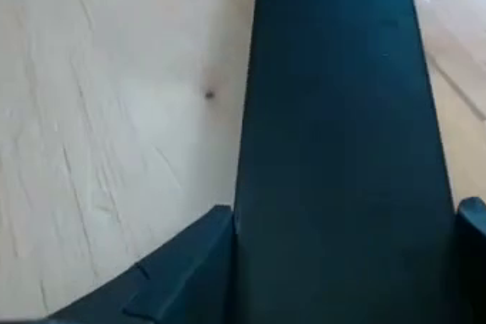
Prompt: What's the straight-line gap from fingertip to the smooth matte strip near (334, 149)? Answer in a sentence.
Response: The smooth matte strip near (334, 149) lies roughly 2.0 cm from the fingertips.

